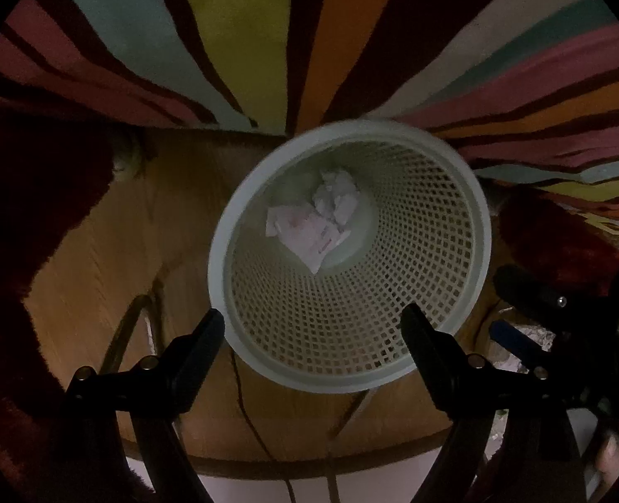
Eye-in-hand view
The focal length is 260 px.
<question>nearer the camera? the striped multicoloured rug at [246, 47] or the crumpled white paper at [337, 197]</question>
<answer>Pretty sure it's the striped multicoloured rug.</answer>
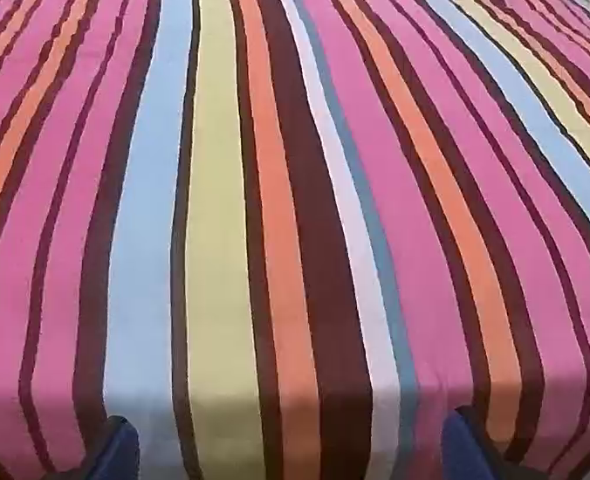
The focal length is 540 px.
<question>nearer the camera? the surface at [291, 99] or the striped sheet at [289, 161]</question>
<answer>Pretty sure it's the striped sheet at [289, 161].</answer>
